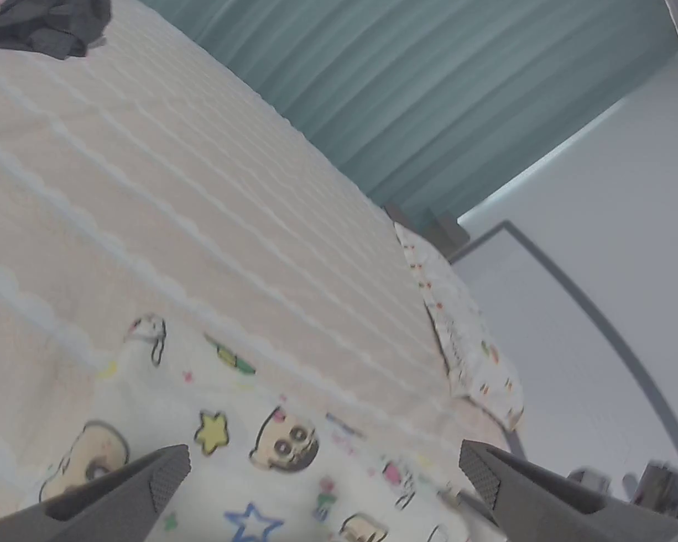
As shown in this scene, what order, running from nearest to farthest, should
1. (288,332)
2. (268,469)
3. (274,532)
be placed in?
1. (274,532)
2. (268,469)
3. (288,332)

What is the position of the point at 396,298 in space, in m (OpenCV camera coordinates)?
(0.125, 0.058, 0.622)

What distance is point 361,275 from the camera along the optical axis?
1.773 ft

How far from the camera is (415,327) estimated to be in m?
0.598

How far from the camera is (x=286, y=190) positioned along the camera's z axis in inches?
20.75

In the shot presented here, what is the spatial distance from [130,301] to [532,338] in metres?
1.113

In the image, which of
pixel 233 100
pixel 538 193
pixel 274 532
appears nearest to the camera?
pixel 274 532

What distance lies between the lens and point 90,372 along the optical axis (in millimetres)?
116

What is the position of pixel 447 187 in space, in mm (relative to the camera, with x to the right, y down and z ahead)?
(606, -480, 1559)

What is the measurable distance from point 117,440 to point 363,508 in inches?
5.87

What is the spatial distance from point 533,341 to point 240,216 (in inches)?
39.67

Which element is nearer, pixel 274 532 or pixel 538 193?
pixel 274 532

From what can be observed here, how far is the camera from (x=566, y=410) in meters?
0.642

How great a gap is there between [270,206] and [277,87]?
3.707 feet

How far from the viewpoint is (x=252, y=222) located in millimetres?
355

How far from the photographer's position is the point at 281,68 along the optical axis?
3.887 ft

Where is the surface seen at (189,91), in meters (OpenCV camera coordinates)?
(-0.292, -0.369, 0.490)

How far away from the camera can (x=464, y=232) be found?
4.958 ft

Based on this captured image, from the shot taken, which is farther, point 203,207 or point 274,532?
point 203,207

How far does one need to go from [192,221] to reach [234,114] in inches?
18.79

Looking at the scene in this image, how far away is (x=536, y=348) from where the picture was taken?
848 millimetres

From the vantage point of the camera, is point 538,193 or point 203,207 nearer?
point 203,207

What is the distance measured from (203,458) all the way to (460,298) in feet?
2.782
